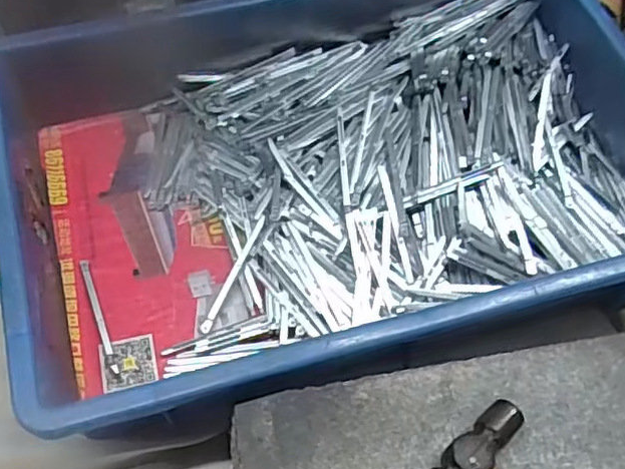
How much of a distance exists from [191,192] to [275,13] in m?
0.15

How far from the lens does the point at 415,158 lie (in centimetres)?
45.4

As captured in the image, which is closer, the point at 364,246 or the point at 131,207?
the point at 364,246

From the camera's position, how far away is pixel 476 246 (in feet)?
1.38

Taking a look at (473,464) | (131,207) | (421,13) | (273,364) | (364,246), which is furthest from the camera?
(421,13)

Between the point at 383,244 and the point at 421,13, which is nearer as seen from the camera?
the point at 383,244

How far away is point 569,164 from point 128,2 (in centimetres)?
38.9

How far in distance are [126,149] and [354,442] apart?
29.4cm

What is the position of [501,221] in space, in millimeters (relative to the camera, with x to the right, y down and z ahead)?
(124, -7, 429)

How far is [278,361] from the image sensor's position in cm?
33.2

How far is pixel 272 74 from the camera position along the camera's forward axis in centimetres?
50.4

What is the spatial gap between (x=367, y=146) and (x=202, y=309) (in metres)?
0.16

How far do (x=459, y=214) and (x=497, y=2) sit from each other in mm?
201

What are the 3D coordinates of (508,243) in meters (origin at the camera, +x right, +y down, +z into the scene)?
(0.128, 0.007, 0.423)

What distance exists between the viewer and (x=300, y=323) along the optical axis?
40.2cm

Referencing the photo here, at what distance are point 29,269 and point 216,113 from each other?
7.63 inches

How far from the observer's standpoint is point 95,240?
17.76 inches

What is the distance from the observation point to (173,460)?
0.37 m

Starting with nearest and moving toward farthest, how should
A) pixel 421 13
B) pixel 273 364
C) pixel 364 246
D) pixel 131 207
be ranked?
pixel 273 364
pixel 364 246
pixel 131 207
pixel 421 13

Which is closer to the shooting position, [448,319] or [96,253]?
[448,319]

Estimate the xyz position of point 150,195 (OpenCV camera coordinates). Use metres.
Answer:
(-0.119, -0.027, 0.472)

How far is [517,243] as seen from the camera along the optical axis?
42.2 centimetres

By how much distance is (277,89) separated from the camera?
0.50 m
